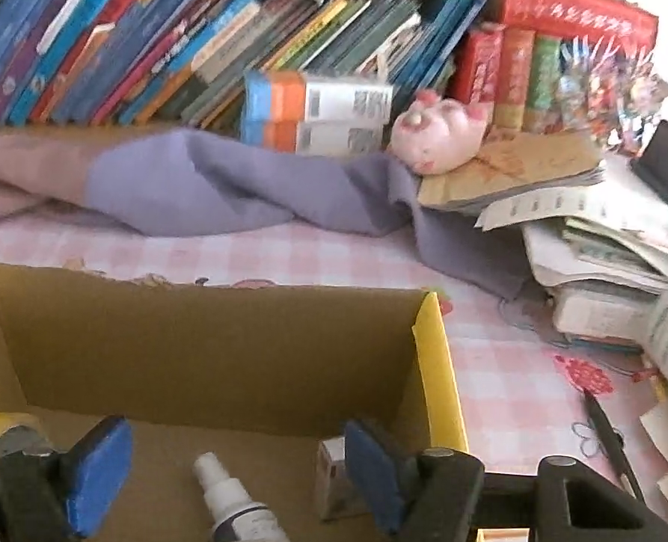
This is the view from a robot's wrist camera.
The estimated depth of the spot at pixel (179, 91) from the camera is 59.3 cm.
The estimated depth of the spot at pixel (610, 146) from the camera is 54.3 cm.
The estimated depth of the spot at pixel (573, 369) from the camera is 41.1 cm.
The estimated depth of the spot at pixel (420, 229) from the camera is 50.1 cm.
The estimated depth of the spot at pixel (173, 302) from the camera is 26.9 cm.
The estimated depth of the spot at pixel (175, 502) from the camera is 28.3 cm.
From the viewpoint of this photo, the spot at pixel (22, 418) is 29.3 cm away.
The Euclidean distance from the spot at pixel (173, 302) to the spot at pixel (175, 502) measures 11.5 cm.
